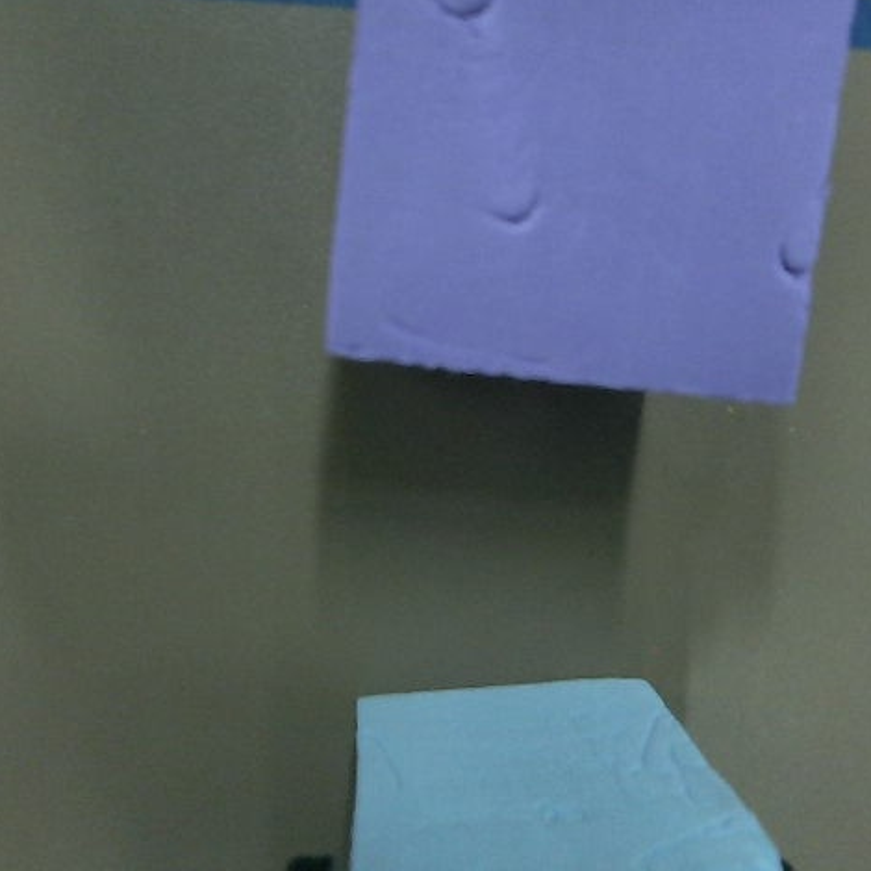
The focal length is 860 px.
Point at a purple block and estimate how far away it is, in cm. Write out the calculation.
Position in the image: (584, 184)
Opposite edges: (346, 147), (827, 194)
Size in the image = sqrt((827 - 346)**2 + (194 - 147)**2) = 483 px
Physical size ~ 6.0 cm
Distance = focal length * physical size / size in the image = 860 * 6.0 / 483 = 10.7 cm
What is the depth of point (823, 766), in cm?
18.6
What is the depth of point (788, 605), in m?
0.180
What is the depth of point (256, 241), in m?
0.159
